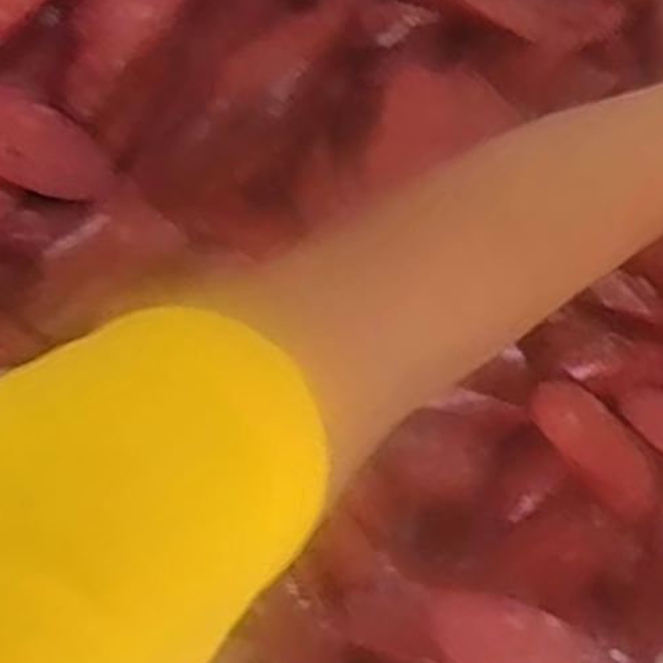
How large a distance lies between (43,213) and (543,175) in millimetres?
210

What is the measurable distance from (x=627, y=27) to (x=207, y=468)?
0.44 meters

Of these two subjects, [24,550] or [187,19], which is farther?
[187,19]

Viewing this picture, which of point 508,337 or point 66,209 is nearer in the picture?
point 508,337

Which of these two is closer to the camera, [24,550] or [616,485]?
[24,550]

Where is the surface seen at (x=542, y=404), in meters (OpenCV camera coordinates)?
(0.082, 0.028, 0.389)

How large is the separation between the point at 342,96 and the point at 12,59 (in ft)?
0.46

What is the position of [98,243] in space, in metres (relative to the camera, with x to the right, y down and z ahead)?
(-0.093, -0.035, 0.410)

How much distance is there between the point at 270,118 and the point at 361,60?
2.06 inches

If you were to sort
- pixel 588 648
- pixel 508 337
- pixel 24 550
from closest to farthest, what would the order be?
pixel 24 550 < pixel 508 337 < pixel 588 648

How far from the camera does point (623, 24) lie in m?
0.56

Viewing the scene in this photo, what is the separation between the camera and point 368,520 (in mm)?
392

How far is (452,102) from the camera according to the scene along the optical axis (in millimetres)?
405

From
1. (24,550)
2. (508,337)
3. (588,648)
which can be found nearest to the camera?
(24,550)

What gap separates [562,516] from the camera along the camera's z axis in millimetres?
398

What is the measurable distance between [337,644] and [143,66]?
244mm

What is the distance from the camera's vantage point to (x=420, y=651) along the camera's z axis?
1.264ft

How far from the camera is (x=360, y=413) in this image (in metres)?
0.29

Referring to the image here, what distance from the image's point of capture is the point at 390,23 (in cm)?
44.0

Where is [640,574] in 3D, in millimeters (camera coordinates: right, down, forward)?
(128, 100, 409)

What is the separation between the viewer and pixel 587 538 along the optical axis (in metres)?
0.40

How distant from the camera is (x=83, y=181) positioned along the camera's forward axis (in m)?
0.41
